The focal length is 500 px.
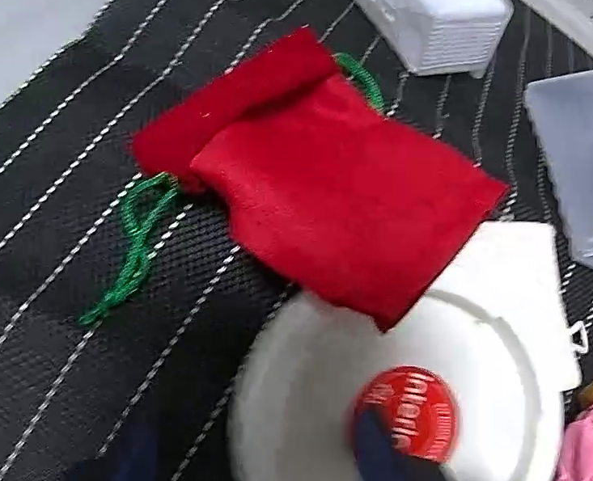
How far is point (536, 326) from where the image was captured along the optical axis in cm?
15.5

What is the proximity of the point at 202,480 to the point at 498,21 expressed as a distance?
21.1 centimetres

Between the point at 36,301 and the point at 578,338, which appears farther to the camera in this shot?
the point at 578,338

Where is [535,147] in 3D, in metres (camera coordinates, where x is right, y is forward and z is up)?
(0.122, 0.232, 0.050)

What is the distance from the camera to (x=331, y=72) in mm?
174

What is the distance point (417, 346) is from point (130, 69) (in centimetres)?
14.2

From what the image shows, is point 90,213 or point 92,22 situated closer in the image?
point 90,213

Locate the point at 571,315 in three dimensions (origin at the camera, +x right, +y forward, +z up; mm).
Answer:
(119, 189, -29)

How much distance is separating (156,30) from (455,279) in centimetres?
14.5

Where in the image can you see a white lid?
(396,421)

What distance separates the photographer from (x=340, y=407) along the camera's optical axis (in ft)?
0.42

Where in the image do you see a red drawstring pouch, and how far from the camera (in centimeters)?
(315, 171), 14.0 centimeters

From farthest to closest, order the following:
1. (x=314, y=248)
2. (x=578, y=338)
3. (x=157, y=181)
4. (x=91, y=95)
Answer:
1. (x=578, y=338)
2. (x=91, y=95)
3. (x=157, y=181)
4. (x=314, y=248)

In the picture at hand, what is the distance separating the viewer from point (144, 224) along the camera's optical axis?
5.69 inches

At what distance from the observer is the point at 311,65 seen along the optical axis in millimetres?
167

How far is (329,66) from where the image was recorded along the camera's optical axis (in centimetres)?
17.2

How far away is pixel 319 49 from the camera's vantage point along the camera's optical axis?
172mm

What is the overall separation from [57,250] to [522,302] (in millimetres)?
150

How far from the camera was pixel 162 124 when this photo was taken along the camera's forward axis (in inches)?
5.68
